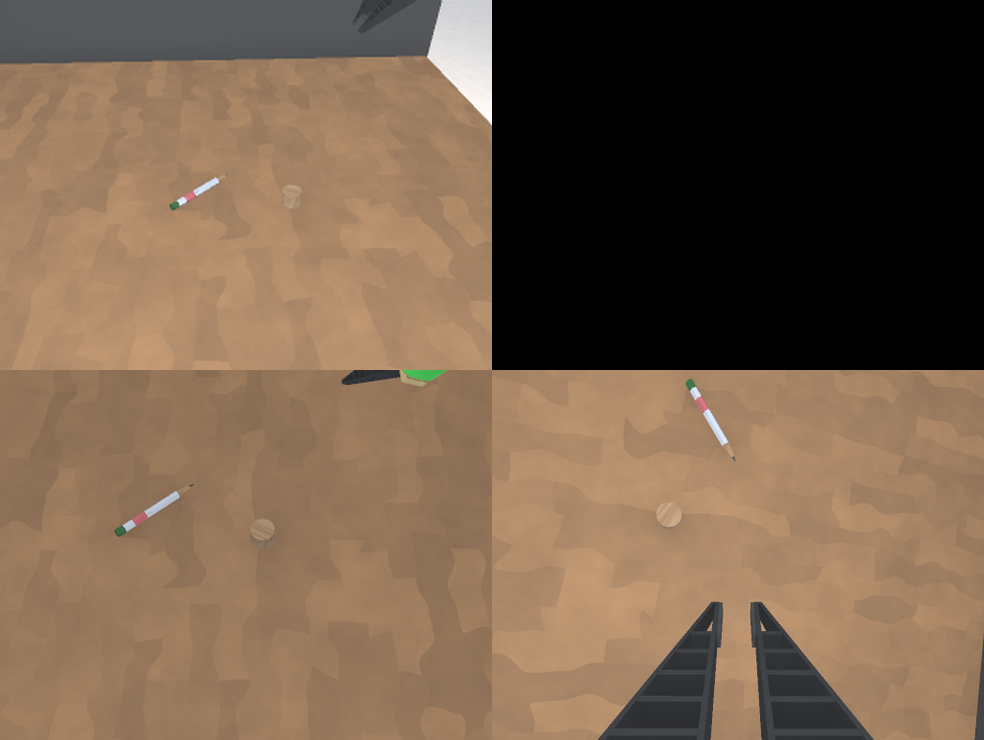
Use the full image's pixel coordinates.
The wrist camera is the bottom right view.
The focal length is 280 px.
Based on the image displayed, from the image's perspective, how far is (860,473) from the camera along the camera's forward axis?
417mm

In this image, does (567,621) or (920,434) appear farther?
(920,434)

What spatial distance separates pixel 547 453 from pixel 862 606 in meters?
0.45

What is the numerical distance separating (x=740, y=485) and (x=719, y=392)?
12.5 cm

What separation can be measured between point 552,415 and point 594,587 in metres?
0.20

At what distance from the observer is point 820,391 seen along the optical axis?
1.334ft

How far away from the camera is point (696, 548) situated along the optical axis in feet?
1.17

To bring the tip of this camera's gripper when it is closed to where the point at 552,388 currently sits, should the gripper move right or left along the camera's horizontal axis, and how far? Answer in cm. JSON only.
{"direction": "left", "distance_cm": 21.5}

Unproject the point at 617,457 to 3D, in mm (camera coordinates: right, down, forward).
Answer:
(-146, -117, 338)

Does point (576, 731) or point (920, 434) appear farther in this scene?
point (920, 434)

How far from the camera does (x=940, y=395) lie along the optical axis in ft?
1.51

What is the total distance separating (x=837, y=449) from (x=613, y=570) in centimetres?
34.9

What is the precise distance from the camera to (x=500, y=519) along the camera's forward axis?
12.07 inches

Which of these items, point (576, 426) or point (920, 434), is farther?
point (920, 434)

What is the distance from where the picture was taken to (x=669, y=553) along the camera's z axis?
1.139 ft

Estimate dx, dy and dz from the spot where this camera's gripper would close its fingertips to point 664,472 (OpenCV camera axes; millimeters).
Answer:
(-91, -124, 237)

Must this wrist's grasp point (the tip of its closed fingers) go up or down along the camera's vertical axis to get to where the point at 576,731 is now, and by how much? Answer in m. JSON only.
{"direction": "down", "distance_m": 0.177}

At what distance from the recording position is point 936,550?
17.48 inches

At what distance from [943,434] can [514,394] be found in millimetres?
604

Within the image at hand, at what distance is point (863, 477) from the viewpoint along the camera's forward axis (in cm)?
41.8

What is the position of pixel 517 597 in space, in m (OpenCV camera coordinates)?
(-0.242, 0.047, 0.307)

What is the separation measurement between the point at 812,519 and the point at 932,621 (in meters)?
0.25

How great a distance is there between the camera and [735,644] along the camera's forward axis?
1.188 feet

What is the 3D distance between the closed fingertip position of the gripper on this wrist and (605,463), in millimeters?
302

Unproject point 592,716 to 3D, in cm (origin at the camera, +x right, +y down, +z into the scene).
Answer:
(-16.6, 18.4, 32.0)
